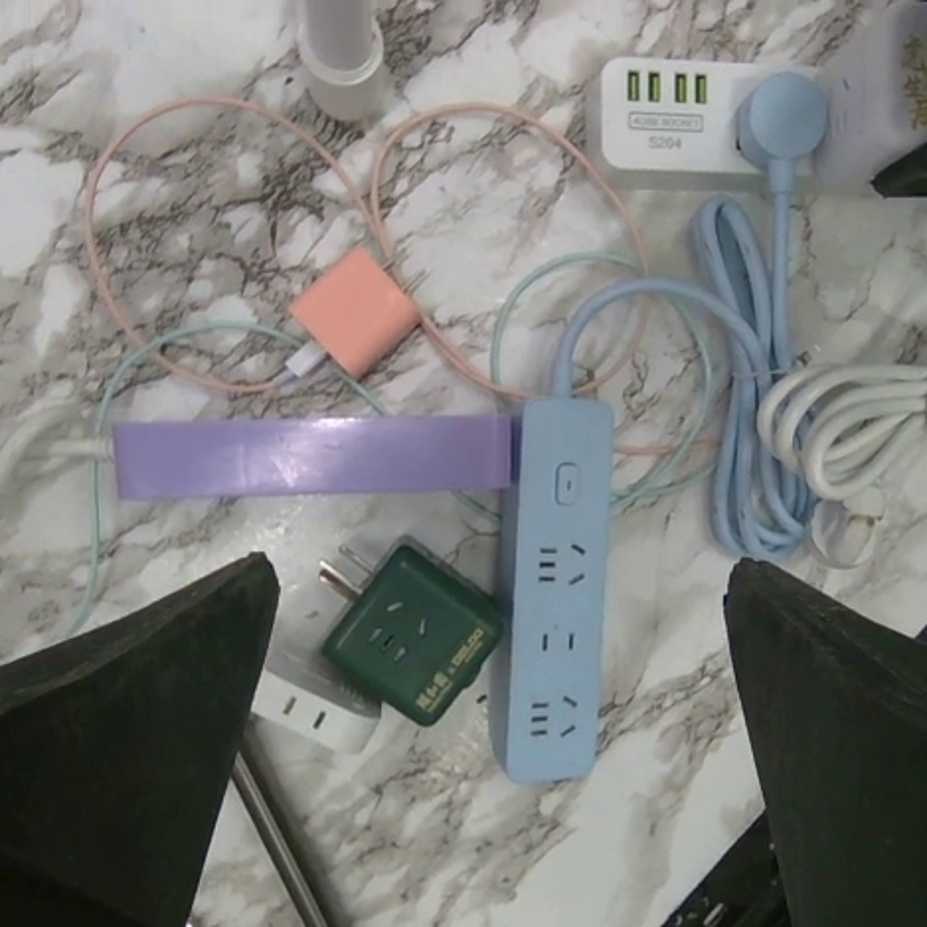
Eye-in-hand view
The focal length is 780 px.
1. To move the view from the white adapter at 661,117 over to the purple strip at 427,453, should the camera pan right or left?
left
2. Told to pick the object farther right in the photo, which should the robot choose: the purple strip at 427,453 or the white adapter?
the white adapter
3. To crop the light blue power strip at 556,524 out of the photo while keeping the white adapter, which edge should you trim from: top or bottom?
bottom
